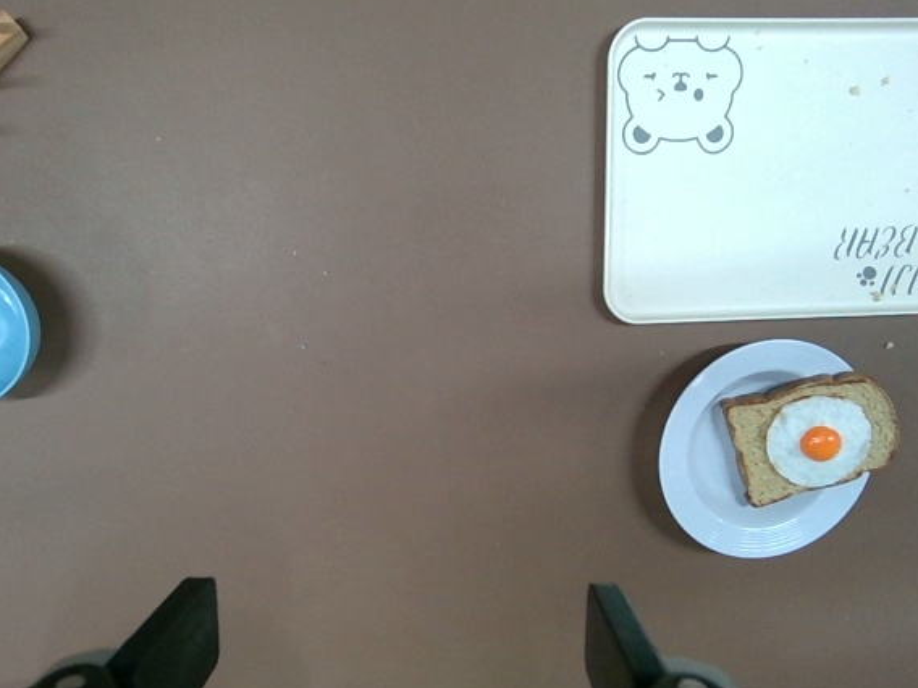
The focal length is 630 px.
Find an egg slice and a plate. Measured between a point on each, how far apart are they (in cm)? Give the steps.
Egg slice: at (812, 438), depth ~ 57.7 cm
Plate: at (694, 474), depth ~ 61.4 cm
Offset across the image ~ 10.3 cm
Depth offset = 61.4 - 57.7 = 3.7 cm
Distance = sqrt(offset across the image**2 + depth offset**2) = sqrt(10.3**2 + 3.7**2) = 10.9 cm
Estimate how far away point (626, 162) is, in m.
0.570
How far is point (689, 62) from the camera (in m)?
0.558
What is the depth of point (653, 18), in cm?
54.6
